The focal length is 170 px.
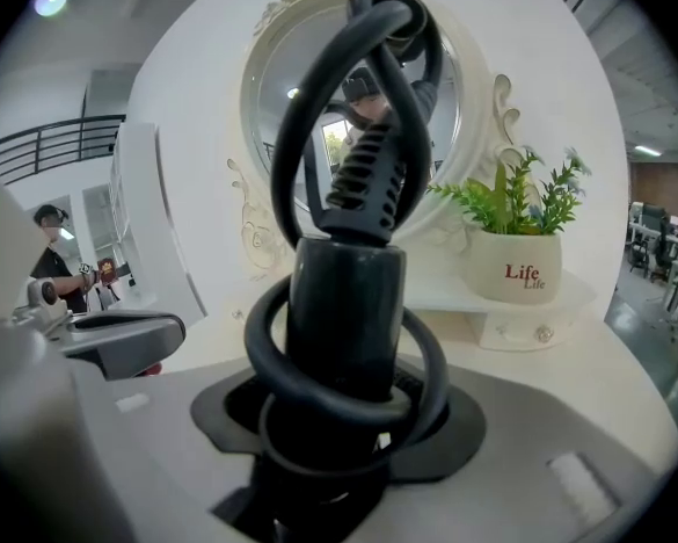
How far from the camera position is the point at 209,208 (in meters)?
0.491

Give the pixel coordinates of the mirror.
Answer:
(446,117)

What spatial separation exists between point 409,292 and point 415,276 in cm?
5.7

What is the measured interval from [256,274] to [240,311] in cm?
12.2

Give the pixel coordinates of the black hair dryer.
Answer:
(347, 304)

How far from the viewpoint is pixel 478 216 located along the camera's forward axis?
7.32 inches

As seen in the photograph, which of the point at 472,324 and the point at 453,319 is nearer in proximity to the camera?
the point at 472,324

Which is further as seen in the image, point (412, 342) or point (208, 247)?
point (208, 247)

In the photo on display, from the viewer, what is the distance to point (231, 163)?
0.354 m

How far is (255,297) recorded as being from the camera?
341 millimetres

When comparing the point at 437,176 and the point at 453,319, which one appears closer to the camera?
the point at 437,176

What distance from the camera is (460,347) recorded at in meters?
0.226

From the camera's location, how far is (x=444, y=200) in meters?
0.237

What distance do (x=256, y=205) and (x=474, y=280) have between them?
1.488ft

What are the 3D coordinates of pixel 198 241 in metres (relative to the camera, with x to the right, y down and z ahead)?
(-0.641, -0.131, 0.657)

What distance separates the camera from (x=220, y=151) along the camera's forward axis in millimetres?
360

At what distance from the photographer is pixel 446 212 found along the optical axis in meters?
0.250

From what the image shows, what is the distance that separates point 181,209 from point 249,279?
70.3cm

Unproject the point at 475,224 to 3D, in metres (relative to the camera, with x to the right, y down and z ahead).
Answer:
(0.218, -0.073, 0.231)
